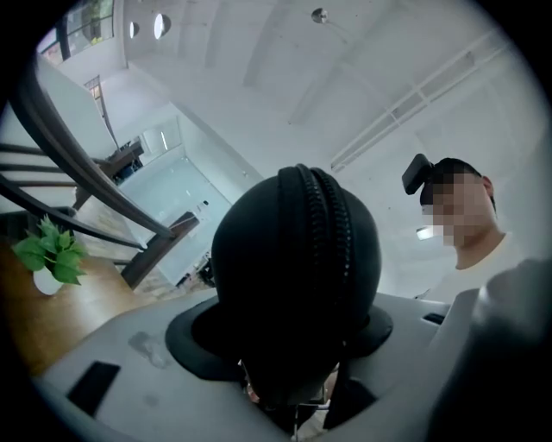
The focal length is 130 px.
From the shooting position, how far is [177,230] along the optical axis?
103.8 centimetres

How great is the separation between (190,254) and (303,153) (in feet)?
10.01

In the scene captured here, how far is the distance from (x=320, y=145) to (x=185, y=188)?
125.60 inches

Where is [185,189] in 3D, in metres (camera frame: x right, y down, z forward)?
(-2.309, -0.761, 2.770)

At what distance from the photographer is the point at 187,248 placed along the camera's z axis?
252.9cm

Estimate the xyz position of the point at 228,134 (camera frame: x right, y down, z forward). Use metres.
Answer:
(-0.670, -1.141, 1.482)

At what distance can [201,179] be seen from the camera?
300.6 cm

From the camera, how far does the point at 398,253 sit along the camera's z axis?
217.2 centimetres

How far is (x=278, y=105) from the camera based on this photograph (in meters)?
1.90

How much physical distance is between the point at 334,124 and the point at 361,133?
0.52 m

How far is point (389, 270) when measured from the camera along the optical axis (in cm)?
247.5

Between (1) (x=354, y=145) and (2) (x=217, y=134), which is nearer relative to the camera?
(2) (x=217, y=134)

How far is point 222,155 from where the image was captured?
3007 mm

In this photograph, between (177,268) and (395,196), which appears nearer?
(395,196)

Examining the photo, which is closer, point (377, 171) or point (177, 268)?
point (377, 171)

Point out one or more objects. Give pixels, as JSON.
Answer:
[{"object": "zipper", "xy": [323, 243]}]

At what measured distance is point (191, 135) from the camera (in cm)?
257.4

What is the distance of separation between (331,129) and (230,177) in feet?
8.67
